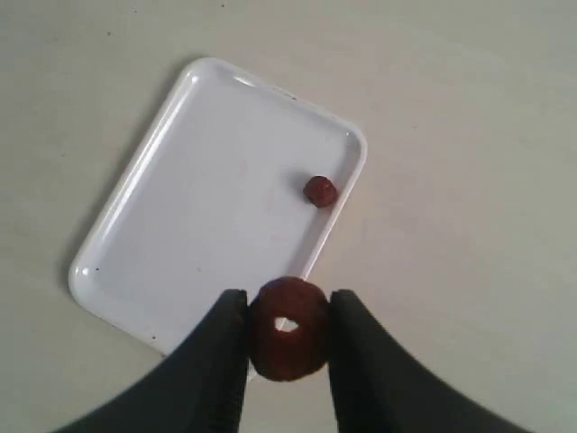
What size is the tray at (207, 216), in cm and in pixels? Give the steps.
True span ≈ 26.5 cm
Edge pixels: (147, 343), (289, 95)
Span in the image = √((289 - 147)² + (343 - 95)²) = 286 px
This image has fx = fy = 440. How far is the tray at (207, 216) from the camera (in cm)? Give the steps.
Depth = focal length × true span / span in the image = 440 × 26.5 / 286 = 40.8 cm
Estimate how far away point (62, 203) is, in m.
0.429
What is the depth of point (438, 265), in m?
0.403
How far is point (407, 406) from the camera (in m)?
0.067
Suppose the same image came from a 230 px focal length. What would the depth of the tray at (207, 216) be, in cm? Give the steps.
Depth = focal length × true span / span in the image = 230 × 26.5 / 286 = 21.3 cm
